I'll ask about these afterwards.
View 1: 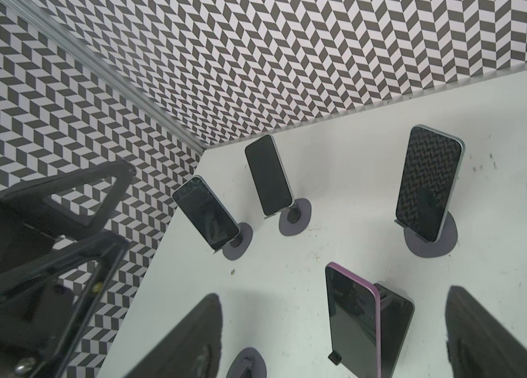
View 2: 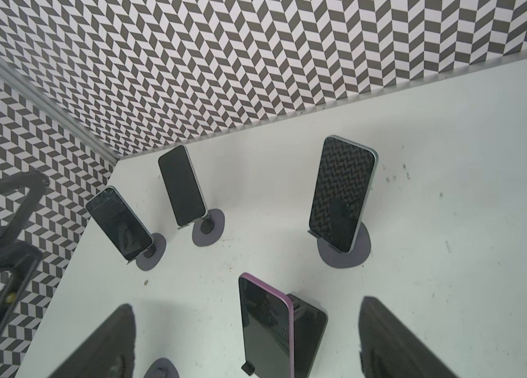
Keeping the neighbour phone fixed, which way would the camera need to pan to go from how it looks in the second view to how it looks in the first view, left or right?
left
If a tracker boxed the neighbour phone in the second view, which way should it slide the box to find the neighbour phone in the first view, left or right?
right
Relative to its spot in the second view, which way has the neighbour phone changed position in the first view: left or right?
right
